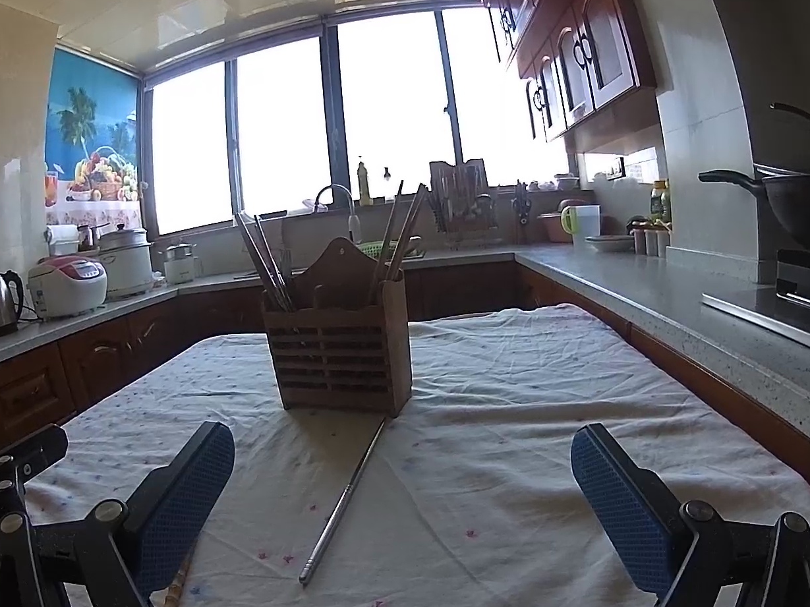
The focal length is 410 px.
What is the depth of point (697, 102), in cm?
62.0
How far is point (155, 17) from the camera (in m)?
1.484
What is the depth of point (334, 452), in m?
0.347
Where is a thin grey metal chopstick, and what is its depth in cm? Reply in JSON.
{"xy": [345, 495], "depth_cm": 27.9}
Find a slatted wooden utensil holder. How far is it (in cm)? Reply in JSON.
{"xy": [338, 352], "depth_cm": 41.2}
